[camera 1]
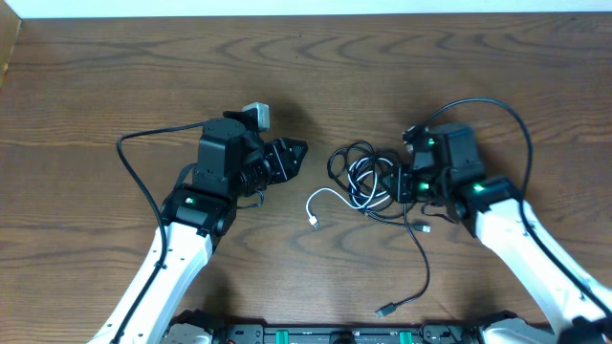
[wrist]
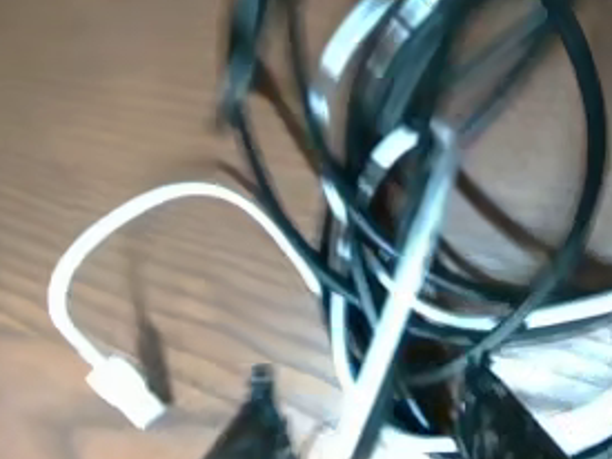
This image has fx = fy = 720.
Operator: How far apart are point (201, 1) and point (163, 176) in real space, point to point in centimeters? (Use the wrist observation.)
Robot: The distance from point (201, 1) to point (163, 176) is 6.0 cm.
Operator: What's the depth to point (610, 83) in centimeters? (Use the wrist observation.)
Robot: From where the picture was taken, point (610, 83) is about 16.4 cm away.
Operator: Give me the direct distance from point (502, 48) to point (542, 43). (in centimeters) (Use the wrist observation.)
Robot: Between point (502, 48) and point (542, 43), the distance is 1.0 cm.
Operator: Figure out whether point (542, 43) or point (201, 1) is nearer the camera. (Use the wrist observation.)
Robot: Looking at point (201, 1) and point (542, 43), what sits nearer the lens is point (542, 43).
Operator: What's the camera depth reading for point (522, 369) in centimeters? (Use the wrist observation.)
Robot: From the lens, point (522, 369) is about 18.5 cm away.
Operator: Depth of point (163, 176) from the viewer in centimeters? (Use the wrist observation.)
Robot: From the lens, point (163, 176) is about 24.7 cm away.
